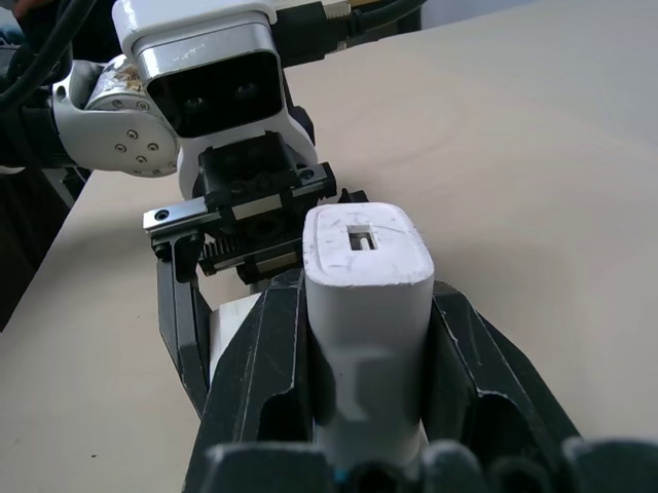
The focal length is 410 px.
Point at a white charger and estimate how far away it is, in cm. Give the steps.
Location: (368, 267)
Edge pixels: (316, 338), (426, 332)
Span in pixels = √((426 - 316)² + (338 - 332)²) = 110 px
Actual span ≈ 1.9 cm
Distance = focal length × actual span / span in pixels = 410 × 1.9 / 110 = 7.1 cm
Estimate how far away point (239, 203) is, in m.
0.147
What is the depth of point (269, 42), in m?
0.120
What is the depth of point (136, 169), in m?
0.256
